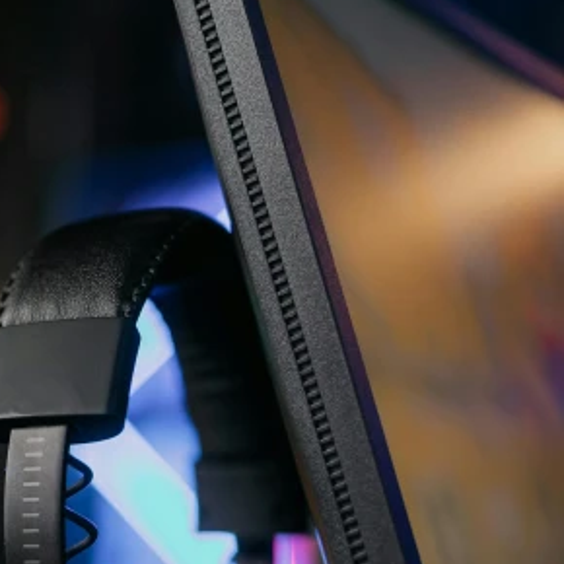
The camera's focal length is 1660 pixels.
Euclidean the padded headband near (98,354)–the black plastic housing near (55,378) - 1.2 centimeters
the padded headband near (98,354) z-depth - 40.0 centimeters
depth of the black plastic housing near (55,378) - 40.2 centimeters
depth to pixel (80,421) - 39.9 centimeters
